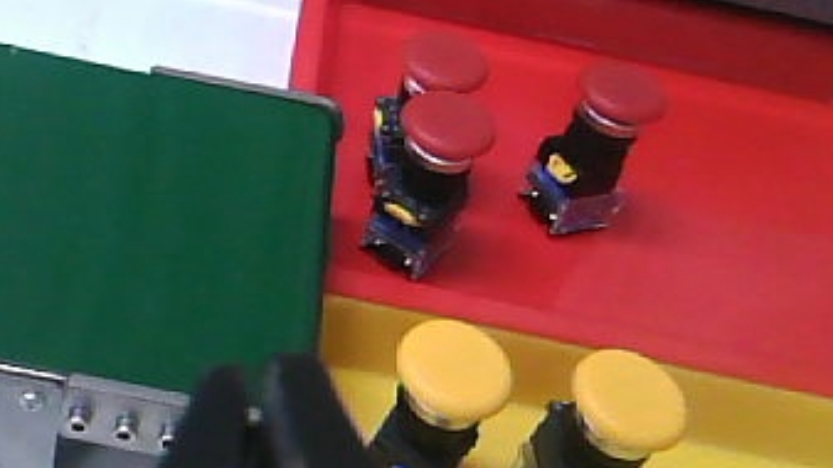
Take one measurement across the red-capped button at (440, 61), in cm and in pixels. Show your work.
Physical size ≈ 3.5 cm
Edge pixels: (404, 59), (486, 64)
Size in pixels = √((486 − 404)² + (64 − 59)²) = 82 px
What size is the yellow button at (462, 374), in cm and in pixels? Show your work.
Physical size ≈ 3.7 cm
Edge pixels: (398, 374), (511, 374)
Size in pixels = 511 − 398 = 113 px
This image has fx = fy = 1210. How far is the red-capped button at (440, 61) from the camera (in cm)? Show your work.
Depth = focal length × physical size ÷ size in pixels = 1210 × 3.5 ÷ 82 = 51.6 cm
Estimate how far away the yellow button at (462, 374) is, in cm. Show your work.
Depth = focal length × physical size ÷ size in pixels = 1210 × 3.7 ÷ 113 = 39.6 cm
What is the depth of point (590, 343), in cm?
46.8
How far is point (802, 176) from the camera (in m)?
0.614
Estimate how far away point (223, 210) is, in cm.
43.4
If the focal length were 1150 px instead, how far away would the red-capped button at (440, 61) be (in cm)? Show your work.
Depth = focal length × physical size ÷ size in pixels = 1150 × 3.5 ÷ 82 = 49.1 cm
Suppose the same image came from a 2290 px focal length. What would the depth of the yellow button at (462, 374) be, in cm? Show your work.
Depth = focal length × physical size ÷ size in pixels = 2290 × 3.7 ÷ 113 = 75.0 cm
